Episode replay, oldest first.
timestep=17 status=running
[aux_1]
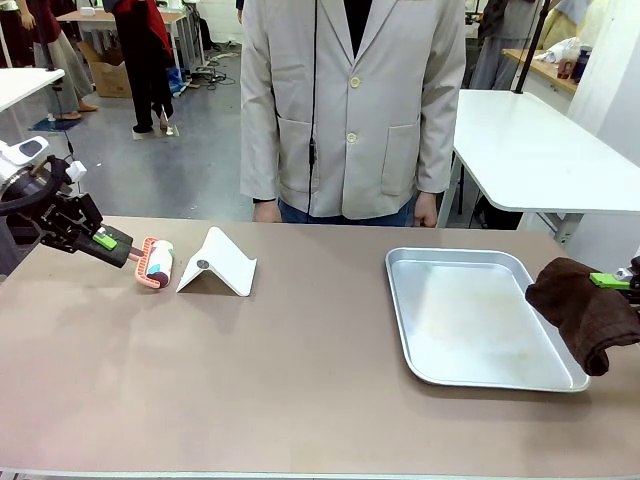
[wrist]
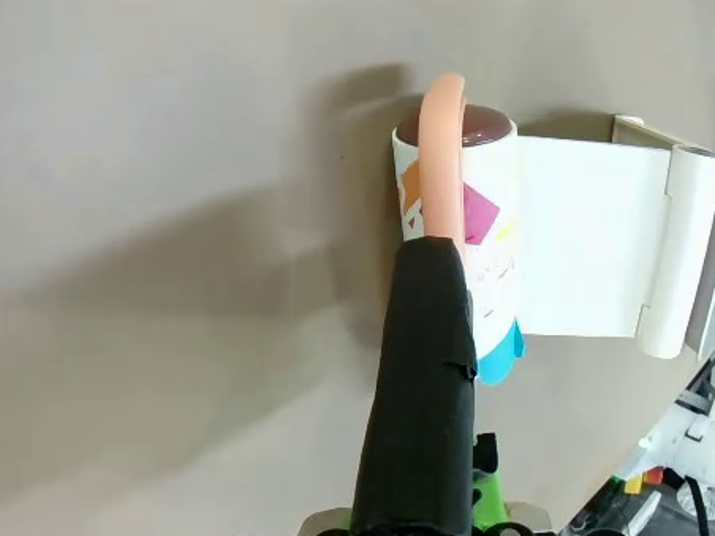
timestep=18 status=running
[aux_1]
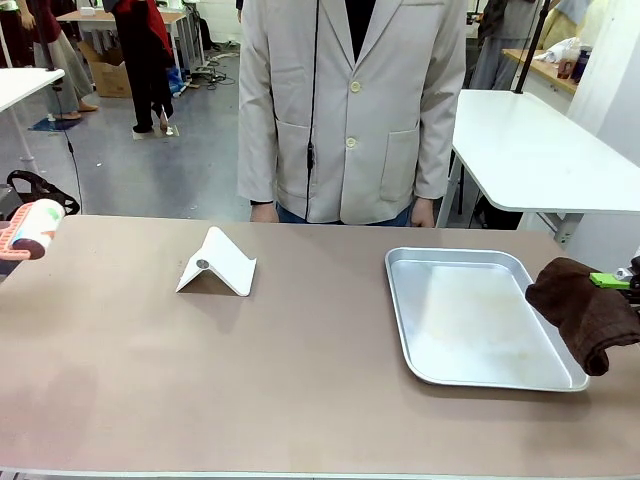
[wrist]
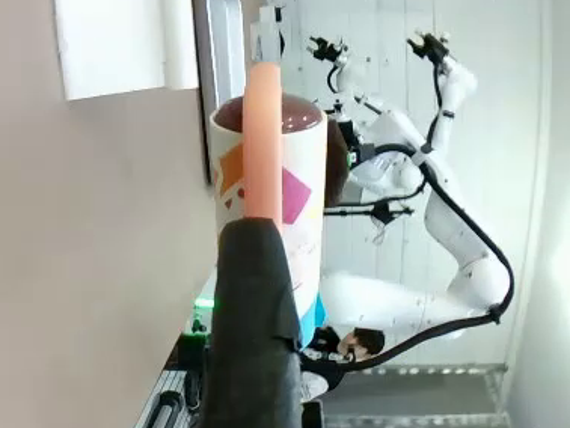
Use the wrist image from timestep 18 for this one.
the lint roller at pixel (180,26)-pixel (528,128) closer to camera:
the lint roller at pixel (180,26)
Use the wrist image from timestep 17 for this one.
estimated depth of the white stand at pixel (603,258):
26 cm
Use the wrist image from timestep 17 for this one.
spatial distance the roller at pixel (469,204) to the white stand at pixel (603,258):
12 cm
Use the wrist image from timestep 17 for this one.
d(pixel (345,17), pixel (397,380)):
13 cm
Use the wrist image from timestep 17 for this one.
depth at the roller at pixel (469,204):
18 cm
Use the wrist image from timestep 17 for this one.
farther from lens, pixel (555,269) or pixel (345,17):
pixel (555,269)
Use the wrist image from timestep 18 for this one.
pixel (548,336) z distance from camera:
347 cm
